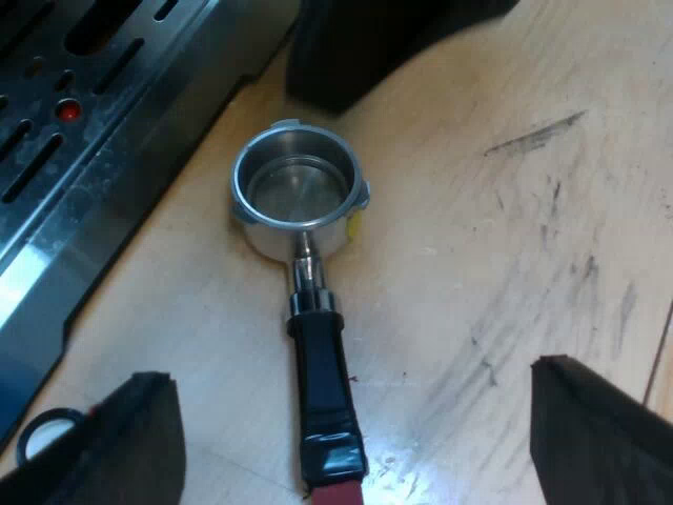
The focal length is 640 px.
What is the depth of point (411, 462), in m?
0.27
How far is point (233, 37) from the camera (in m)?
0.31
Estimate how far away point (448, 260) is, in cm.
31.7
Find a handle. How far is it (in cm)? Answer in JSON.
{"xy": [332, 457], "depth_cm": 24.8}
